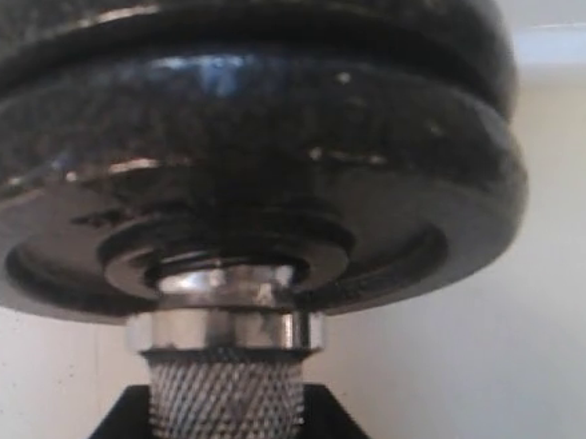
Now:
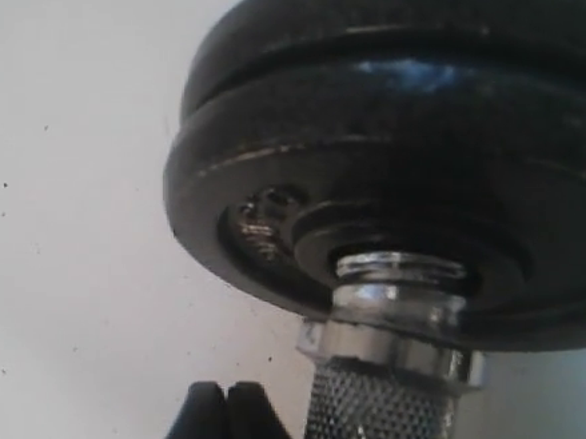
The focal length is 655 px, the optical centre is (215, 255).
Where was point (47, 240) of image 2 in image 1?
out of view
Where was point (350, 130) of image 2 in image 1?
moved
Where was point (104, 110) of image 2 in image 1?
out of view
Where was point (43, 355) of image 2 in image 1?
out of view
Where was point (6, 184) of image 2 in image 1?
out of view
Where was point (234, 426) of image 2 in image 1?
on the gripper
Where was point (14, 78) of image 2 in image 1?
out of view
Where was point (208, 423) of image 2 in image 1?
on the gripper
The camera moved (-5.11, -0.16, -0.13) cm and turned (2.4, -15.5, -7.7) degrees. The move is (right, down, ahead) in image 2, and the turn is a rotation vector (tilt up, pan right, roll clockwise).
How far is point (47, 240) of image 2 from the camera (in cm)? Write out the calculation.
Match in image 1: out of view, so can't triangulate
Depth by eye ≈ 19.1 cm
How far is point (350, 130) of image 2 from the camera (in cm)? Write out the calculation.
Match in image 1: it moved, so can't triangulate
Depth by eye ≈ 8.1 cm
